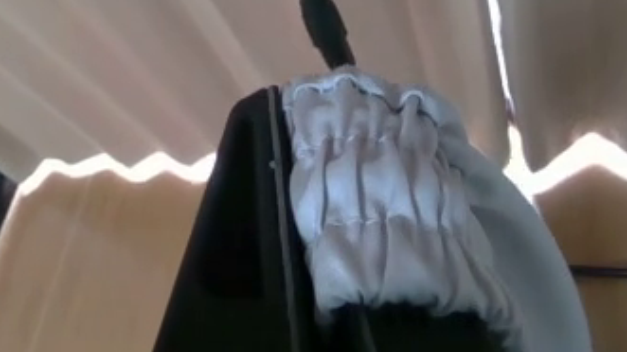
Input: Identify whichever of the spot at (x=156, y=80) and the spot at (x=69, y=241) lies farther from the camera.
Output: The spot at (x=69, y=241).
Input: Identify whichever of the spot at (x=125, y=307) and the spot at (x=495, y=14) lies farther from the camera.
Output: The spot at (x=125, y=307).
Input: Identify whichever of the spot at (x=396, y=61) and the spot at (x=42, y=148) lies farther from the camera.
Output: The spot at (x=42, y=148).
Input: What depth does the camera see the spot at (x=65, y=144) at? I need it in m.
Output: 1.52 m.
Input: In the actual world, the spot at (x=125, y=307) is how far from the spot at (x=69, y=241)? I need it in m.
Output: 0.28 m.
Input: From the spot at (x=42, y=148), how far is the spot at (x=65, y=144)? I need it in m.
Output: 0.09 m.
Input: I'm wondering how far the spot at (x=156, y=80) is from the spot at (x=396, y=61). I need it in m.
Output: 0.48 m.
